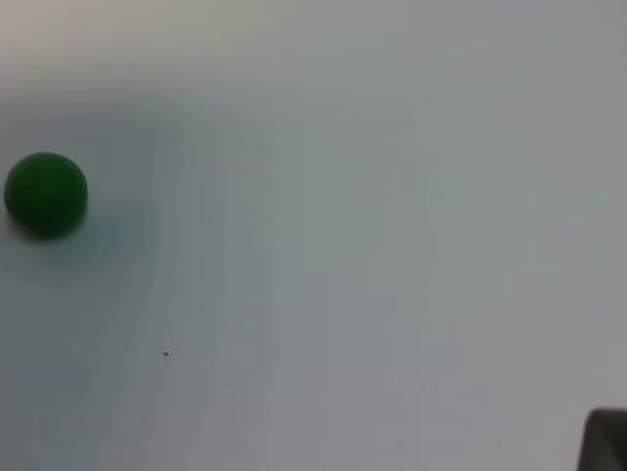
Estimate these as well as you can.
Which is the more distant of the spot at pixel (391, 387) and the spot at pixel (626, 95)?
A) the spot at pixel (626, 95)
B) the spot at pixel (391, 387)
A)
If you stretched a string from the spot at pixel (171, 353) straight to the spot at pixel (391, 387), how long would it be?
A) 7 centimetres
B) 11 centimetres
C) 4 centimetres
B)
Please report the distance between the lens and the spot at pixel (232, 90).
A) 22 centimetres
B) 35 centimetres
C) 57 centimetres
D) 14 centimetres
C)
Can you tell me whether the spot at pixel (623, 182) or the spot at pixel (407, 386) is closer to the camera?
A) the spot at pixel (407, 386)
B) the spot at pixel (623, 182)
A)
So which is further, the spot at pixel (142, 36) or the spot at pixel (171, 353)?
A) the spot at pixel (171, 353)
B) the spot at pixel (142, 36)
B)
Length of the straight line joining the spot at pixel (407, 386) and the spot at pixel (232, 90)?
A) 24 centimetres
B) 42 centimetres
A)
Based on this photo, what's the distance between the spot at pixel (626, 95) and the spot at pixel (623, 182)?
A) 8 centimetres
B) 5 centimetres
A)
